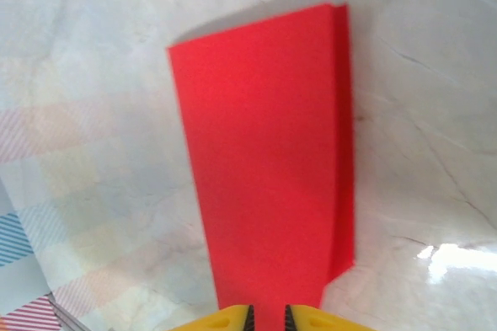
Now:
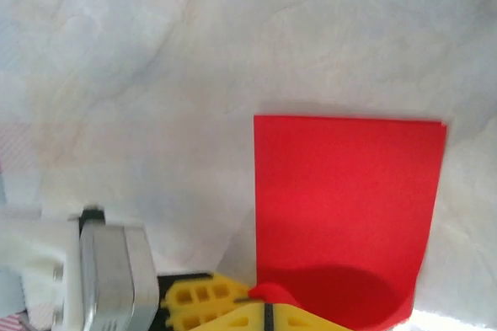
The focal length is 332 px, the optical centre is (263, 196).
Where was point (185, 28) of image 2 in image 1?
out of view
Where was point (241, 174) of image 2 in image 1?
[172, 113]
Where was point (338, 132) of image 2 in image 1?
[251, 30]
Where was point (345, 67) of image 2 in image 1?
out of view
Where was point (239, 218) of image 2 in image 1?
[183, 164]
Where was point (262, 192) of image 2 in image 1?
[195, 128]
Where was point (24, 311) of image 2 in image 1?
[51, 292]
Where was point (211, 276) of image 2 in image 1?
moved
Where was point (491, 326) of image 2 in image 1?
[462, 245]
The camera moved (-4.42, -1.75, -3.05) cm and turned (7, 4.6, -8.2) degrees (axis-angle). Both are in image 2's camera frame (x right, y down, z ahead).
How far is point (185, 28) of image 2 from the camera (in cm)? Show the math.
In image 1: out of view, so can't triangulate
Depth by eye ≈ 21.8 cm
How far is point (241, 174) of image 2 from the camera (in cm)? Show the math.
In image 1: (172, 113)
Lens distortion: small
With the camera's turn undone = (172, 113) rotated by (-7, -4.6, 8.2) degrees = (155, 140)
Disparity in x = 155 - 241 = -86 px
Pixels from centre = 155 - 263 = -108 px
Depth = (focal length * move right - pixels from centre * move ahead) / disparity = (332 * (-4.42) - (-108) * (-3.05)) / (-86) = (-1467.44 - 329.4) / (-86) = -1796.84 / (-86) = 20.9 cm
